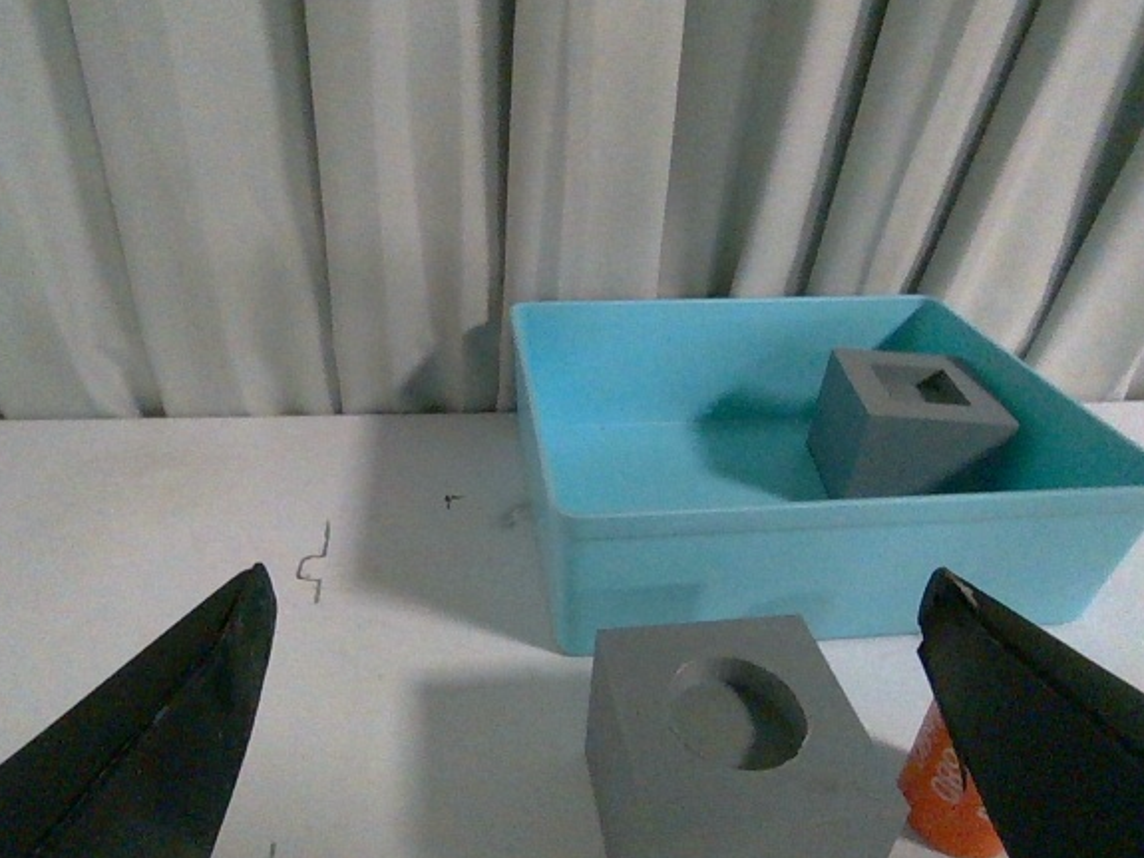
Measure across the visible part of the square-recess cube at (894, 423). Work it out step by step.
True span ≈ 12.4 cm
Endpoints: (812, 423), (1015, 423)
Span in pixels = 1015 - 812 = 203 px
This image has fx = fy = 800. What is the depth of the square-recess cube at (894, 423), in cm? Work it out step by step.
Depth = focal length * true span / span in pixels = 800 * 12.4 / 203 = 48.9 cm
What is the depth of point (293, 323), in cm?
58.0
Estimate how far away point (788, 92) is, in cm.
50.9
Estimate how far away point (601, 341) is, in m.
0.57
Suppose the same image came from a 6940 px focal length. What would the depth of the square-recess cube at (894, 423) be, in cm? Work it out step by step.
Depth = focal length * true span / span in pixels = 6940 * 12.4 / 203 = 423.9 cm
